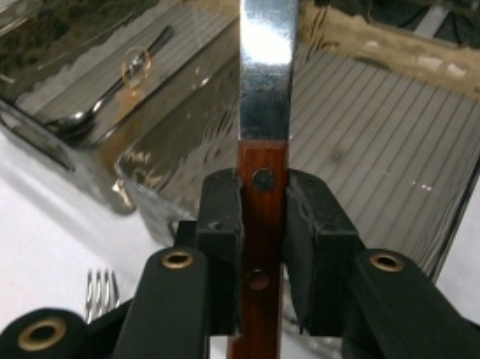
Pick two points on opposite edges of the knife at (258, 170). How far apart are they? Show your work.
Physical span ≈ 1.1 cm
Edges: (238, 170), (285, 172)
Span in the image = √((285 − 238)² + (172 − 170)²) = 47 px
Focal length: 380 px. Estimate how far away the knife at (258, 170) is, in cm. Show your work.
Distance from the camera = focal length × physical span / span in the image = 380 × 1.1 / 47 = 8.9 cm
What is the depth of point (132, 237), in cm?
25.9
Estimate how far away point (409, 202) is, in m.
0.26
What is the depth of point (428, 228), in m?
0.24
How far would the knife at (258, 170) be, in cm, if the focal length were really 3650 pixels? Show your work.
Distance from the camera = focal length × physical span / span in the image = 3650 × 1.1 / 47 = 85.4 cm
